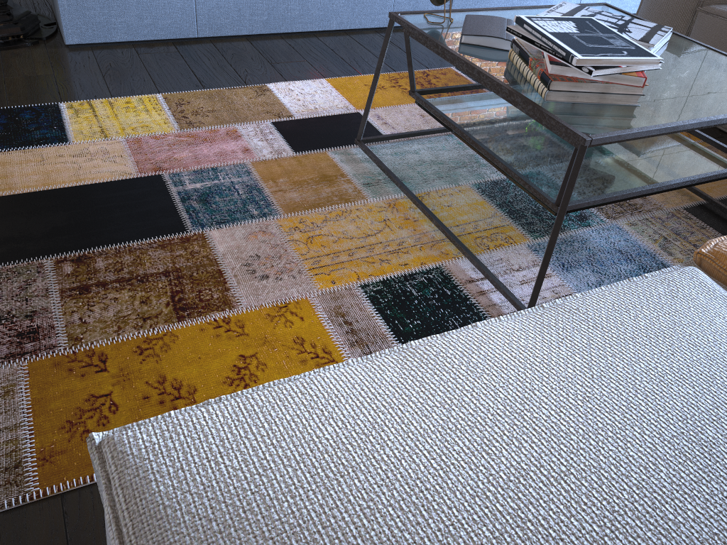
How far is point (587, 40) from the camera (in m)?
1.307
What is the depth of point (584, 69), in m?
1.317
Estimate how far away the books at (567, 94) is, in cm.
136.1
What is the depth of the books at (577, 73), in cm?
133.6
